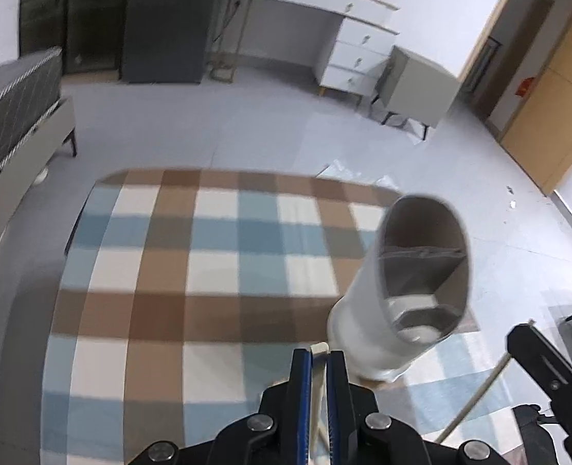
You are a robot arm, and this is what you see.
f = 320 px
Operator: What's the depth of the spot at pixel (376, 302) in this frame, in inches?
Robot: 9.6 in, roughly.
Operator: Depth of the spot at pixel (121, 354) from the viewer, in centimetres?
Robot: Estimated at 27.7 cm.
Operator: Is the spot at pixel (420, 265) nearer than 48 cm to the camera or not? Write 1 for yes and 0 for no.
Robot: 1
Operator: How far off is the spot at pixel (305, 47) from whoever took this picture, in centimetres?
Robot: I'd estimate 197.1 cm.
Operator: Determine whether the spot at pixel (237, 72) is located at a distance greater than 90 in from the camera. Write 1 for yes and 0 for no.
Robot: 0
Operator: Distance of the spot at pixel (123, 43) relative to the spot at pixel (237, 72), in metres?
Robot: Roughly 0.761 m.
